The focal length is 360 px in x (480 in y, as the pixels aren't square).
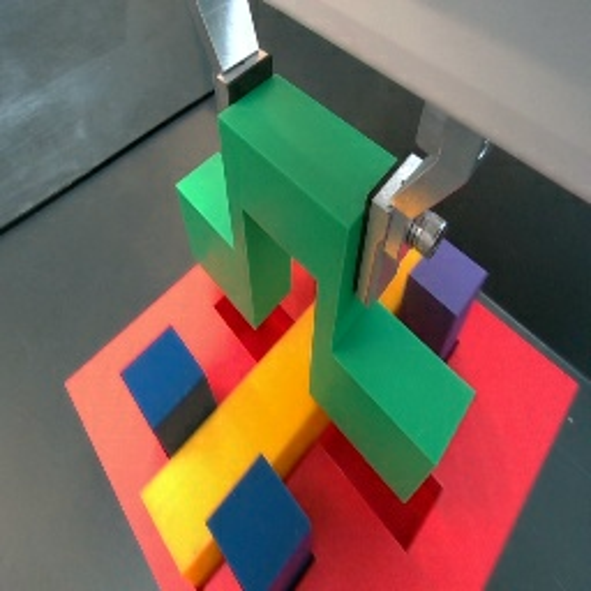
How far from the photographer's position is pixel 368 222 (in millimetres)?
113

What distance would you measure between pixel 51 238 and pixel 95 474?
20.7cm

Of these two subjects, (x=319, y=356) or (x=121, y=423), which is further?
(x=121, y=423)

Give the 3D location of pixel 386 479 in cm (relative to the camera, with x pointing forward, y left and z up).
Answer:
(16.3, -4.4, -6.3)

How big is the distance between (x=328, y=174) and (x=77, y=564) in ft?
0.81

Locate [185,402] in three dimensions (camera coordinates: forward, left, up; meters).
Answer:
(0.168, 0.048, -0.038)

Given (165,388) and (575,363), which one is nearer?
(165,388)

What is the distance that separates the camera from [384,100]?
0.33m

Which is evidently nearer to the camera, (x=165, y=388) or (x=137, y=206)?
(x=165, y=388)

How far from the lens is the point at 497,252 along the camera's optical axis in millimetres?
296

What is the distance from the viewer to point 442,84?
0.229ft

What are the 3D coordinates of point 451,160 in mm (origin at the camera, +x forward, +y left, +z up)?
(90, -41, 25)

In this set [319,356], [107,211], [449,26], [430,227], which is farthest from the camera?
[107,211]

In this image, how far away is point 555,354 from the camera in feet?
0.94

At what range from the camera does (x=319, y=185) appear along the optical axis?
116 millimetres

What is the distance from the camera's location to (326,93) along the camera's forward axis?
1.258 feet

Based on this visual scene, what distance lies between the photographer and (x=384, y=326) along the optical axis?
157 mm

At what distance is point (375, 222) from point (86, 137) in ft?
1.33

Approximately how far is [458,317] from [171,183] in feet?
1.05

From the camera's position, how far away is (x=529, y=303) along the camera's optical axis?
28.9 cm

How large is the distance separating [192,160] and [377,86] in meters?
0.21

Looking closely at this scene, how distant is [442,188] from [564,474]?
240mm

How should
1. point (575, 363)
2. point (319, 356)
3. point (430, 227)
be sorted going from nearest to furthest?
point (430, 227) < point (319, 356) < point (575, 363)
